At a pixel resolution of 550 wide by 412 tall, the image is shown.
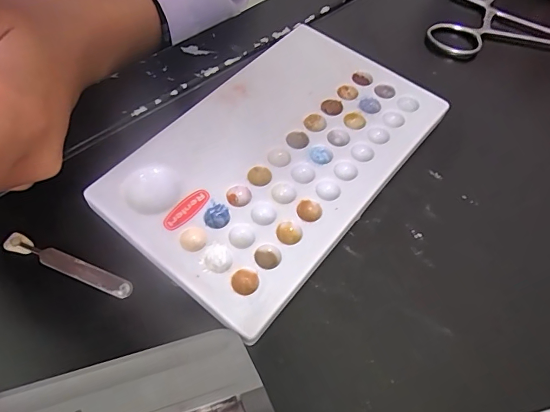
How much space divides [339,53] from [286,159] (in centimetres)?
8.0

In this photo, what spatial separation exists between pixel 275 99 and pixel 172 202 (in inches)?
2.94

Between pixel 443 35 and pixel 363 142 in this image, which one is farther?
pixel 443 35

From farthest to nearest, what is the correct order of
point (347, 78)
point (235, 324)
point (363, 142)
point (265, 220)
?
point (347, 78) → point (363, 142) → point (265, 220) → point (235, 324)

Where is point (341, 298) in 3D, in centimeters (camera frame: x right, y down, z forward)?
(2.6, 3.7, 16.5)

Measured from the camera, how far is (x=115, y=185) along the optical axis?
0.569 ft

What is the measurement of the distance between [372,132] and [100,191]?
12.6 cm

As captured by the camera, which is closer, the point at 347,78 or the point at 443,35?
the point at 347,78

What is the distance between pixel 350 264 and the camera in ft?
0.573

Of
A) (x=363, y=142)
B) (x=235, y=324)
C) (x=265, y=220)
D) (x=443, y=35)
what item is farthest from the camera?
(x=443, y=35)

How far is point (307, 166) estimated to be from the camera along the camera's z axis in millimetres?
186

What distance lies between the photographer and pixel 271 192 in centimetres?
17.8

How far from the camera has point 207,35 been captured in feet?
0.783

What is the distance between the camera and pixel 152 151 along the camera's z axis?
0.183 m

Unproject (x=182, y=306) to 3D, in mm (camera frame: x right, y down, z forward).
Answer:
(-41, 45, 183)

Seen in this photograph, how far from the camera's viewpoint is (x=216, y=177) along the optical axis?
0.178 m

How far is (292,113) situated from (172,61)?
0.253ft

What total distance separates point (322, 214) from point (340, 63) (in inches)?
3.74

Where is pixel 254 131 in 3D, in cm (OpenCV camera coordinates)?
(-1.0, -3.5, 19.5)

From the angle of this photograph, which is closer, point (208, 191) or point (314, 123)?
point (208, 191)

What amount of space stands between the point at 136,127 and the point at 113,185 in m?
0.044

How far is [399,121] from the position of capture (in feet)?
0.674

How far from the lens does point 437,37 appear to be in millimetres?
251
